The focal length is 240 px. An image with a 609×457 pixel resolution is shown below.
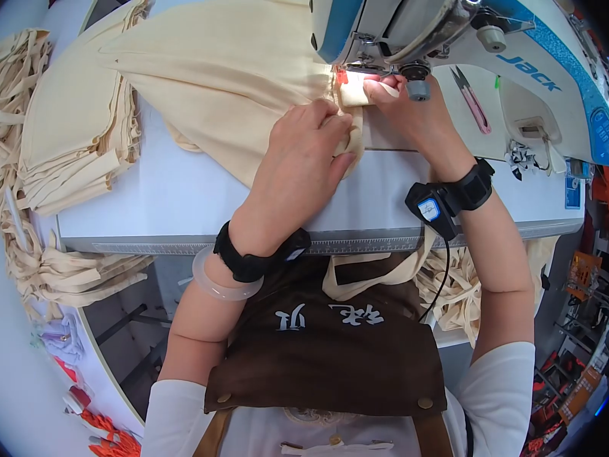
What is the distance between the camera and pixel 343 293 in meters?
0.321

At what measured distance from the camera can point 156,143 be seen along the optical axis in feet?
0.825

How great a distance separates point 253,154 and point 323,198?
0.303 feet

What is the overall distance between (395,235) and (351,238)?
55mm

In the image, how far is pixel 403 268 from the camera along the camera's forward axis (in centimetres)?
28.1

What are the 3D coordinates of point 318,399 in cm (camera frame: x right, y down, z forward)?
(1.3, 13.0, 14.4)

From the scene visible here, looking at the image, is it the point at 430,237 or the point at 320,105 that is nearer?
the point at 320,105

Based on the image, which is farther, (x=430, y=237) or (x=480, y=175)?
(x=430, y=237)

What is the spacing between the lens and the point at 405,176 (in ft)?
0.835

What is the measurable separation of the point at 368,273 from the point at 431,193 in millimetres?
241

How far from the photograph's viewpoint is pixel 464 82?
8.79 inches

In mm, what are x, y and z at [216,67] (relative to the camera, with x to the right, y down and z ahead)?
(-87, -163, 184)

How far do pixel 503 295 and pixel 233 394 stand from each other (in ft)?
1.026

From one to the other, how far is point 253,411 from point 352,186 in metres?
0.252

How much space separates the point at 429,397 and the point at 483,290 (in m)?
0.180

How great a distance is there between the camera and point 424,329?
0.797 feet

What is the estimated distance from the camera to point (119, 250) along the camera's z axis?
0.298 m

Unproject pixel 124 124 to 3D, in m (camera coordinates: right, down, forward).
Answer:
(-0.229, -0.134, 0.212)

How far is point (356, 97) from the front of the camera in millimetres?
223

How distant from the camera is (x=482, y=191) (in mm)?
172
